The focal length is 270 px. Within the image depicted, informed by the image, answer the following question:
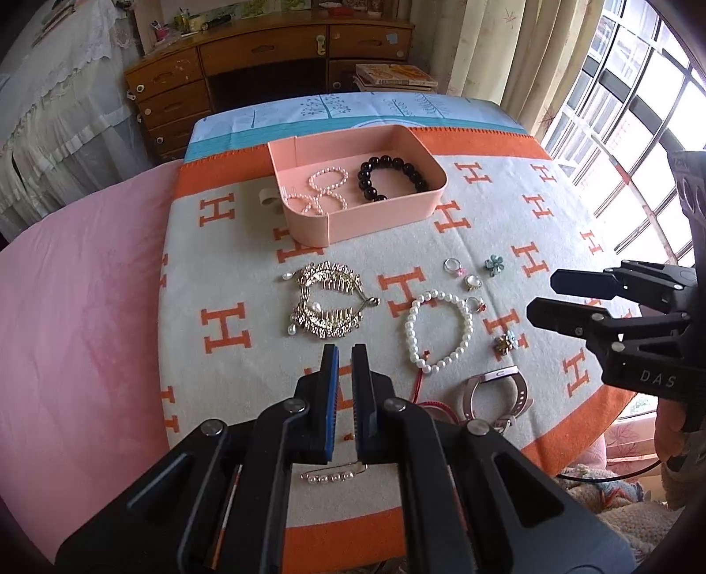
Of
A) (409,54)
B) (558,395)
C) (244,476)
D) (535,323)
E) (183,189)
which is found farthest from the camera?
(409,54)

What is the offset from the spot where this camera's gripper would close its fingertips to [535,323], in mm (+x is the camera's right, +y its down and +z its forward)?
(116, -6, 5)

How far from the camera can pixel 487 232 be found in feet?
0.964

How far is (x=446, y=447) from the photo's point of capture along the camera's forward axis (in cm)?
6.2

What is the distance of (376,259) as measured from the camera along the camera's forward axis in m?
0.271

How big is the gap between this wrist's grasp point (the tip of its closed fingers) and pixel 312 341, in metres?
0.107

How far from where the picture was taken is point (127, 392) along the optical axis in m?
0.298

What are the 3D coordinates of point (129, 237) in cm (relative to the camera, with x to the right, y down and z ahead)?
(-44.7, -8.2, 42.5)

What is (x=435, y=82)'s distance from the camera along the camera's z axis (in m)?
0.732

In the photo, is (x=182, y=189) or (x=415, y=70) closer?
(x=182, y=189)

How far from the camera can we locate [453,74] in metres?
0.699

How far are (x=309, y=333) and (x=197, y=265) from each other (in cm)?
14.3

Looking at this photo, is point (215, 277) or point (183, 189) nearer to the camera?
point (215, 277)

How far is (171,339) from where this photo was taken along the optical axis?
0.223 m

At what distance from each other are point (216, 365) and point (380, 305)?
162 mm

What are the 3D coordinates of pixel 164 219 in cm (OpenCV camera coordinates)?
(-36.2, -11.4, 44.5)

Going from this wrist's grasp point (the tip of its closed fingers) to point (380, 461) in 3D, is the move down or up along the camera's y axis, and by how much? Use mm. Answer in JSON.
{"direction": "down", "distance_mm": 17}

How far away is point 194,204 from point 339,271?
211mm

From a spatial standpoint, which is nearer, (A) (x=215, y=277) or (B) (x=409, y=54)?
(A) (x=215, y=277)

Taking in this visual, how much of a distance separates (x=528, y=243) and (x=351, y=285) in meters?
0.239

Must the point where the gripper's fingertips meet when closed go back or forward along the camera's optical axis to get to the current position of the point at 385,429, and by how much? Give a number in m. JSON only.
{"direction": "back", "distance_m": 0.061}

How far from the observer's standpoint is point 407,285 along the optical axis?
0.851 ft

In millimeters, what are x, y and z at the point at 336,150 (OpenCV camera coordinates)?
(-13, -163, 323)

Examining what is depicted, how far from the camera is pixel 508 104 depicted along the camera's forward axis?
0.492 m

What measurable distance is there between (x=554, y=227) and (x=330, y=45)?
1013mm

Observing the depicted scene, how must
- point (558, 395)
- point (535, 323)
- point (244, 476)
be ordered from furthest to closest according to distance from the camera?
point (558, 395) > point (535, 323) > point (244, 476)

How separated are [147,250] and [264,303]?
35.5 centimetres
